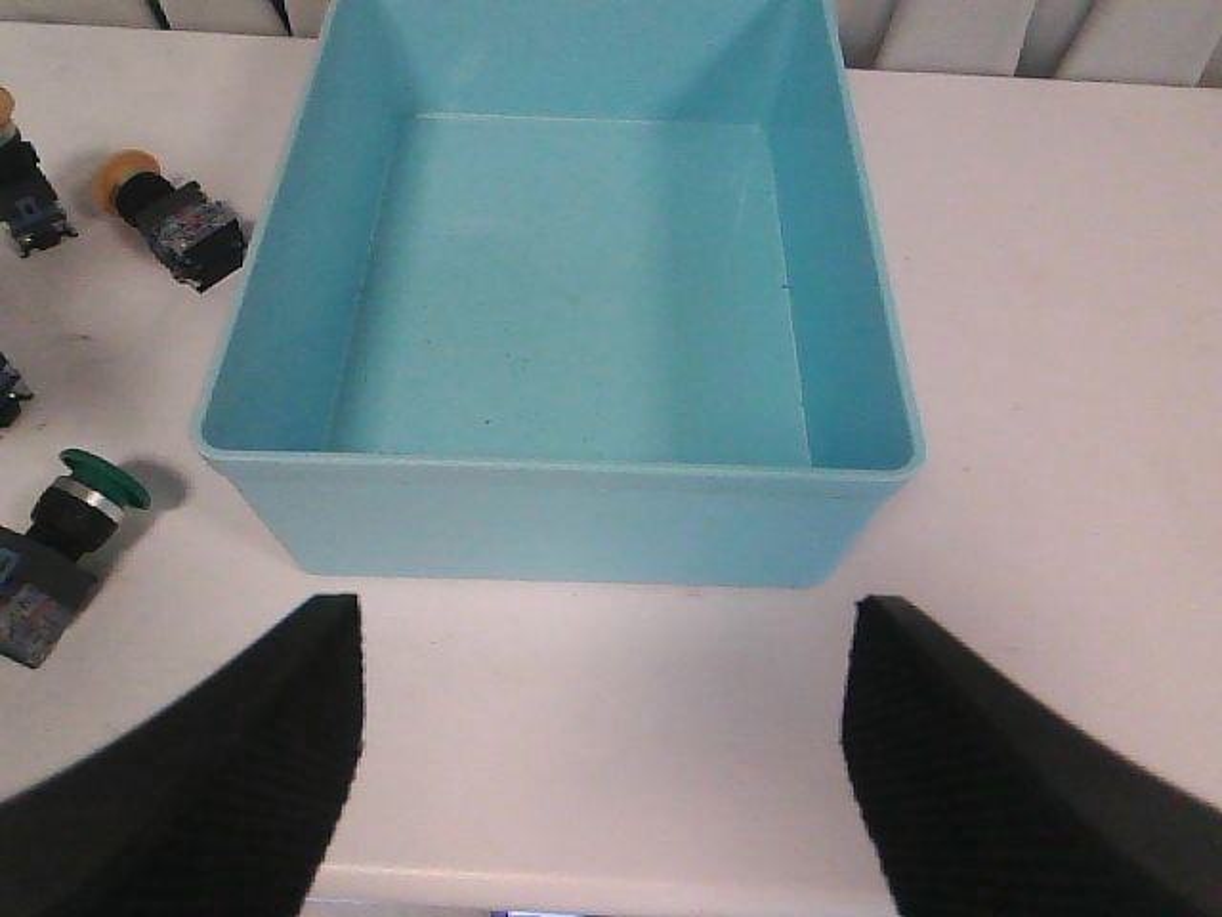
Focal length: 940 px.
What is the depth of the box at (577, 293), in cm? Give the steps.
Real size ≈ 23.4 cm
Edge pixels: (243, 293), (888, 293)
Size in the image = 888 - 243 = 645 px
Distance from the camera = focal length * real size / size in the image = 940 * 23.4 / 645 = 34.1 cm
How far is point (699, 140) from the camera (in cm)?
53.9
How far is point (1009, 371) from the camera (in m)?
0.456
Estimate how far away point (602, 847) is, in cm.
33.1
